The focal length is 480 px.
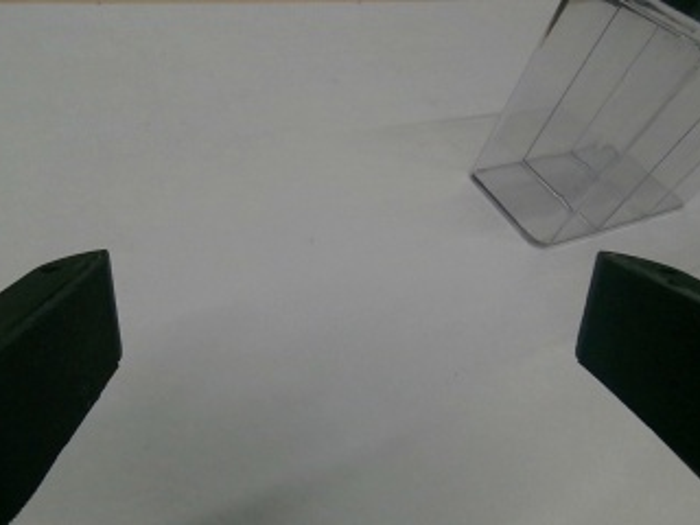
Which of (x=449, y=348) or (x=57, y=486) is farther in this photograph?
(x=449, y=348)

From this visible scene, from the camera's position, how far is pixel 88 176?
20.2 centimetres

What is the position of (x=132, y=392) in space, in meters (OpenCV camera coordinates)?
(-0.070, 0.042, 0.147)

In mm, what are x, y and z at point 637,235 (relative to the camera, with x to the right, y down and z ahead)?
(154, -15, 266)

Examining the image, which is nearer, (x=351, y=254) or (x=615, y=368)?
(x=615, y=368)

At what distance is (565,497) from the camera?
161mm

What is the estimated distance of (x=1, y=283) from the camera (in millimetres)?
160

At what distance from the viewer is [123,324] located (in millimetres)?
162

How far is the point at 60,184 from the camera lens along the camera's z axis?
196 mm

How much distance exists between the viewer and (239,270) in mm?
189

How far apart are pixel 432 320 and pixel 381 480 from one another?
0.07 m

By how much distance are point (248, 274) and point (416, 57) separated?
9.30 inches

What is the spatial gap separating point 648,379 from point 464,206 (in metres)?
0.17

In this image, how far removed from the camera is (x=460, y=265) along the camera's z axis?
220 mm

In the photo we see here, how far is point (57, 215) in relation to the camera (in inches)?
7.28

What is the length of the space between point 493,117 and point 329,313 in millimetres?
200

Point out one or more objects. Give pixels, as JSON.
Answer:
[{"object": "clear box", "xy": [620, 121]}]
